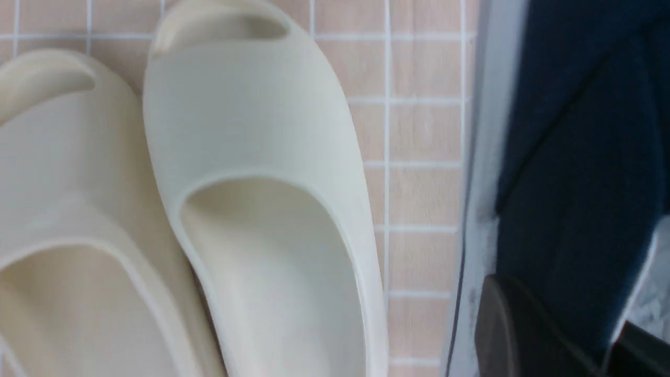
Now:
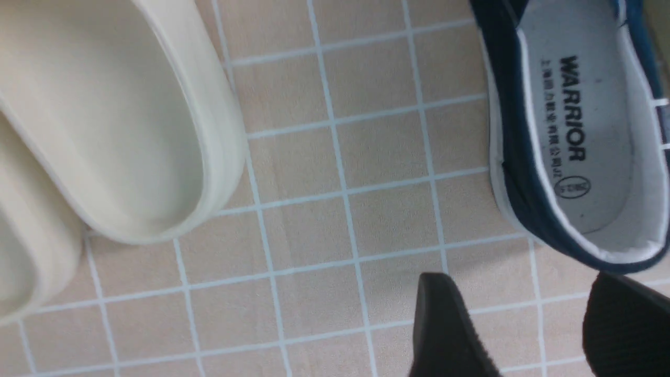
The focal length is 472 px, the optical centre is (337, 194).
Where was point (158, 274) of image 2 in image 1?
out of view
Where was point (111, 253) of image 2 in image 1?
out of view
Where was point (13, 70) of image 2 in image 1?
[228, 284]
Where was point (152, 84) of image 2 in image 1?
[330, 310]
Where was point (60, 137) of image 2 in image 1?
[248, 342]
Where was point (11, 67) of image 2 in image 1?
[227, 281]
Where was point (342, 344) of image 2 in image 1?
out of view
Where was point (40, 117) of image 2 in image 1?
[239, 325]
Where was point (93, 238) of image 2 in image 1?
out of view
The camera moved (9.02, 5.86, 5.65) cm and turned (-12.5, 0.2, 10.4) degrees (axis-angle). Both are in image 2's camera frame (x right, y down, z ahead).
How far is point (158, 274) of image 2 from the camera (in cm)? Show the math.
In image 1: out of view, so can't triangulate
Estimated depth: about 26.2 cm
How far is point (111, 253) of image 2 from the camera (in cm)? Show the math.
In image 1: out of view, so can't triangulate
Estimated depth: about 26.0 cm
